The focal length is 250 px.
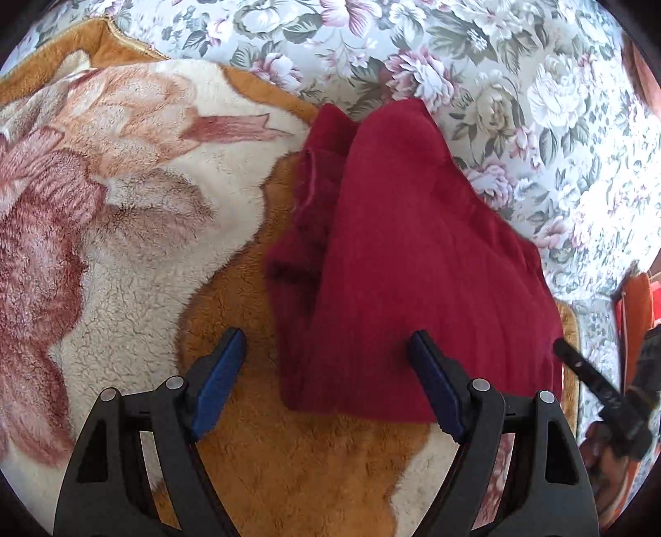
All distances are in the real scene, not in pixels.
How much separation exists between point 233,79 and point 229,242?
18.0 centimetres

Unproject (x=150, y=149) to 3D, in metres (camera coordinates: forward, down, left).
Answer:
(0.124, -0.080, 0.117)

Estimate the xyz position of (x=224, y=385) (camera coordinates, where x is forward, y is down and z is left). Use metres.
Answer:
(0.084, 0.043, 0.039)

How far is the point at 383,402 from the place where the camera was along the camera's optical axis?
110 mm

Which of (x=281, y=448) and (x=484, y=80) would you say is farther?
(x=484, y=80)

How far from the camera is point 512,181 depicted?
246 millimetres

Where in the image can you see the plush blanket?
(103, 227)

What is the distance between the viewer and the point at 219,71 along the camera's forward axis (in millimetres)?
173

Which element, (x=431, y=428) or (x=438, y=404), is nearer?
(x=438, y=404)

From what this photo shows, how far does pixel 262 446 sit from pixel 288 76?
1.012 feet

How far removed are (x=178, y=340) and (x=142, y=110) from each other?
17.9 centimetres

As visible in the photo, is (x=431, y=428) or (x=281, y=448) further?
(x=431, y=428)

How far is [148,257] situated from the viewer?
0.344 ft

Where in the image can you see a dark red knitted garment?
[413, 264]

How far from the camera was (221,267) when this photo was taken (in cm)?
12.3

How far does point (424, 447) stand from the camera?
0.127 m

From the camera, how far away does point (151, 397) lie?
2.33 inches

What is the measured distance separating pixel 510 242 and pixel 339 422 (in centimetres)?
28.0

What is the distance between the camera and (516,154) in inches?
8.80
